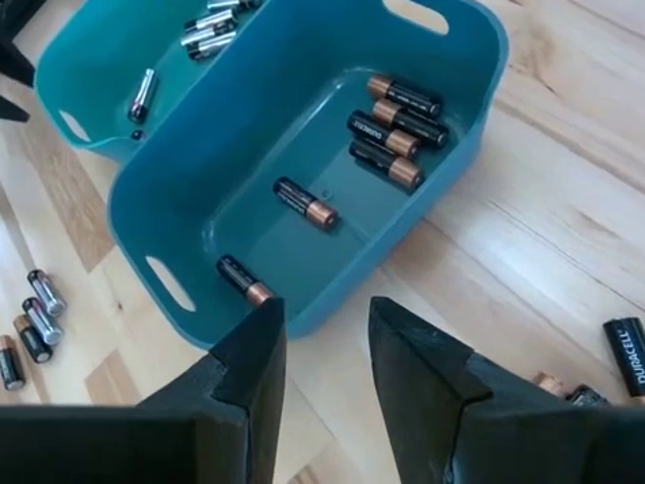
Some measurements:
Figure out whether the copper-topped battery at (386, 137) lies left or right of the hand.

Right

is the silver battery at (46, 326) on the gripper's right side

No

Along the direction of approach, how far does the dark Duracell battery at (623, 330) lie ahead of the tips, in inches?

~2.7 in

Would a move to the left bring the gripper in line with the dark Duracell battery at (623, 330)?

No

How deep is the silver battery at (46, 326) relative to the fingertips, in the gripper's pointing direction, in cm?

~21.1 cm

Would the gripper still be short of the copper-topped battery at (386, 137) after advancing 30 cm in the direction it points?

No

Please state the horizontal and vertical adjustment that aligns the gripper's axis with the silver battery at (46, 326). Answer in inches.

7.9 in left, 5.1 in down

